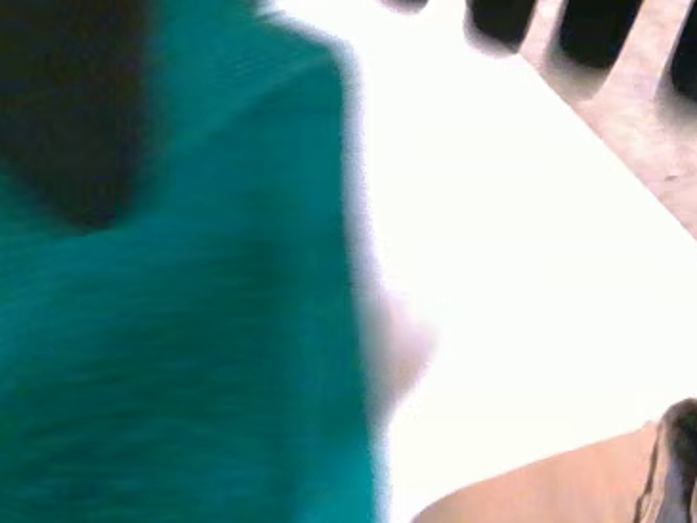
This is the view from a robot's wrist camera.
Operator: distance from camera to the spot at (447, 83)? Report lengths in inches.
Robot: 16.2 inches
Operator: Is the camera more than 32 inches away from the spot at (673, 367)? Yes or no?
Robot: No
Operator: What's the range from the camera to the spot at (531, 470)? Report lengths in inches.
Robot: 8.8 inches
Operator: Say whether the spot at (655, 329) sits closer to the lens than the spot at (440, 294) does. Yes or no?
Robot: No
